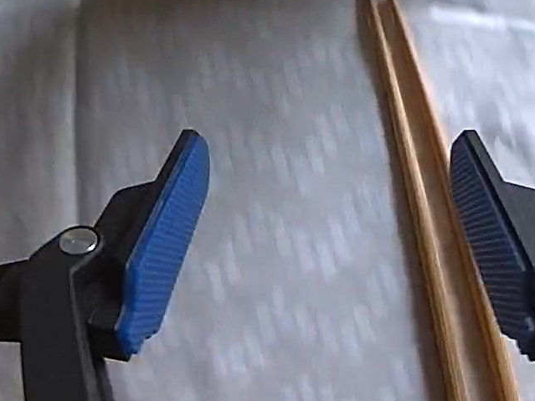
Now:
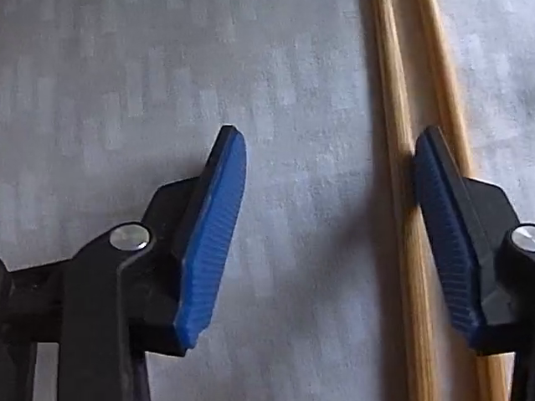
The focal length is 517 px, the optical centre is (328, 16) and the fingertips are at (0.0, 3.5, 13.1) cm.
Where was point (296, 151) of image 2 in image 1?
[340, 182]
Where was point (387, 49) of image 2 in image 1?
[395, 107]
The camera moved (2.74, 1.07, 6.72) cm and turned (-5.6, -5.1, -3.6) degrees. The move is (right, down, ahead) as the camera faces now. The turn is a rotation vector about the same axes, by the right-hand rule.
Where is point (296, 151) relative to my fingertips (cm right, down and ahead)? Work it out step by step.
Match in image 1: (340, 182)
Lens distortion: small
With the camera's turn undone = (340, 182) rotated by (5.6, 5.1, 3.6) degrees = (377, 130)
Shift in x = 377 - 296 = 81 px
Pixels from centre = 377 - 328 = 49 px
Depth = (focal length · move right - pixels from centre · move ahead) / shift = (517 · 2.74 - 49 · 6.72) / 81 = (1416.58 - 329.28) / 81 = 1087.3 / 81 = 13.4 cm
Right of the camera = (x - centre x) · depth / focal length = (296 - 328) · 13.4 / 517 = -0.8 cm
Down from the camera = (y - centre y) · depth / focal length = (151 - 16) · 13.4 / 517 = 3.5 cm
Offset = (right, down, depth) - fingertips = (-0.8, 3.5, 13.4) - (0.0, 3.5, 13.1) = (-0.8, 0.0, 0.3) cm
Between the fingers? yes
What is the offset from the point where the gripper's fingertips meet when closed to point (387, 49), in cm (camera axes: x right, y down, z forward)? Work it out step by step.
Match in image 1: (395, 107)
Lens distortion: small
With the camera's turn undone = (395, 107) rotated by (5.6, 5.1, 3.6) degrees = (437, 62)
Shift in x = 437 - 387 = 50 px
Pixels from centre = 437 - 328 = 109 px
Depth = (focal length · move right - pixels from centre · move ahead) / shift = (517 · 2.74 - 109 · 6.72) / 50 = (1416.58 - 732.48) / 50 = 684.1 / 50 = 13.7 cm
Right of the camera = (x - centre x) · depth / focal length = (387 - 328) · 13.7 / 517 = 1.6 cm
Down from the camera = (y - centre y) · depth / focal length = (49 - 16) · 13.7 / 517 = 0.9 cm
Offset = (right, down, depth) - fingertips = (1.6, 0.9, 13.7) - (0.0, 3.5, 13.1) = (1.6, -2.6, 0.6) cm
Between the fingers? no
